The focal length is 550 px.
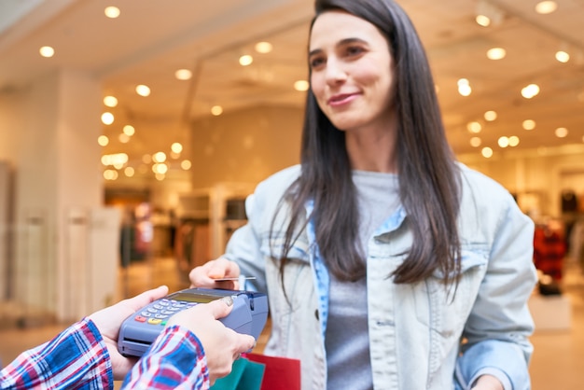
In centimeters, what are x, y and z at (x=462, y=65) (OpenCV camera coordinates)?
(125, -95, 403)

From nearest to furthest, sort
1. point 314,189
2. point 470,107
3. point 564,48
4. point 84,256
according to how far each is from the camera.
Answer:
point 314,189 < point 564,48 < point 470,107 < point 84,256

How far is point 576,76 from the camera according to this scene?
3564 millimetres

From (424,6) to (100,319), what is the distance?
327 centimetres

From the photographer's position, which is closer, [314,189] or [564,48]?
[314,189]

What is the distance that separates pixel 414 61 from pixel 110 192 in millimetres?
6288

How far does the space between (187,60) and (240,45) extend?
645 mm

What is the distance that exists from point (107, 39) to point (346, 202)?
413cm

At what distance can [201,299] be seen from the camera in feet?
1.85

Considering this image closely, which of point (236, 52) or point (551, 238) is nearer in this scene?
point (236, 52)

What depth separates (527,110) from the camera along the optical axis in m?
4.02

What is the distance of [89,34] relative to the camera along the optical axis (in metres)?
4.33

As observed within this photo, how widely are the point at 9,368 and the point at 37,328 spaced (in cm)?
450

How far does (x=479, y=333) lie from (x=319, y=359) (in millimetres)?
246

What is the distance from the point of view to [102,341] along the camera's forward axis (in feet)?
1.79

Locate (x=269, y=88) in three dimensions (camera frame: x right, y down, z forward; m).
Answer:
(-0.22, -1.03, 5.28)

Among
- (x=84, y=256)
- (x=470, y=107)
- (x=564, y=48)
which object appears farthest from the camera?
(x=84, y=256)

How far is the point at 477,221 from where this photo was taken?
2.63 feet

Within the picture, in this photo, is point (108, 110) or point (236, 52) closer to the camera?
point (236, 52)

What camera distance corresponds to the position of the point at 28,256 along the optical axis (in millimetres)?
5359

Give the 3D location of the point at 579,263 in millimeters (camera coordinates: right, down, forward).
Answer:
(3847, 917, 7328)

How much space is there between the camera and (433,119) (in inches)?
33.5

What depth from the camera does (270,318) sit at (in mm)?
802
